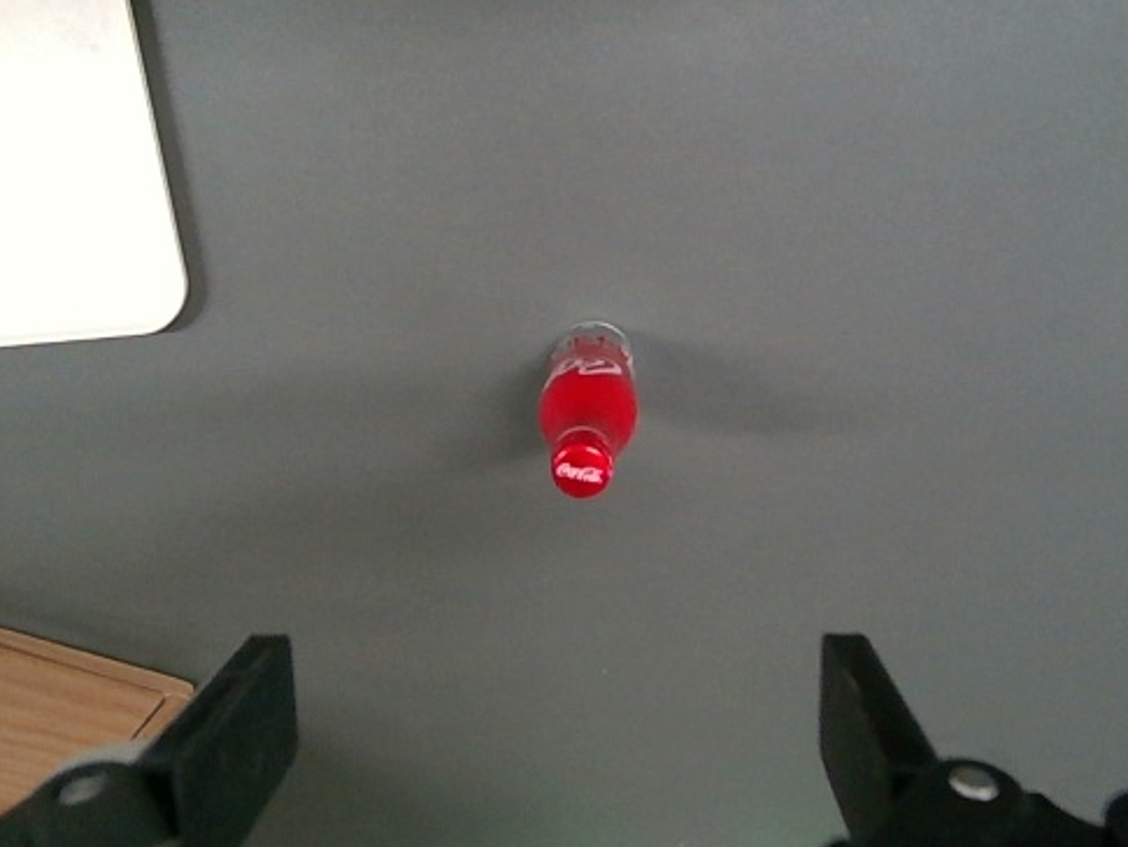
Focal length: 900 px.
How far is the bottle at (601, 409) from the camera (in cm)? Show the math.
Actual size ≈ 5.0 cm
Endpoints: (540, 409), (636, 409)
Size in pixels = 636 − 540 = 96 px
Depth = focal length × actual size ÷ size in pixels = 900 × 5.0 ÷ 96 = 46.9 cm
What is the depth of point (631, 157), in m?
0.546
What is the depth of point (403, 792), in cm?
65.1
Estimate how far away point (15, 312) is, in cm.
56.5
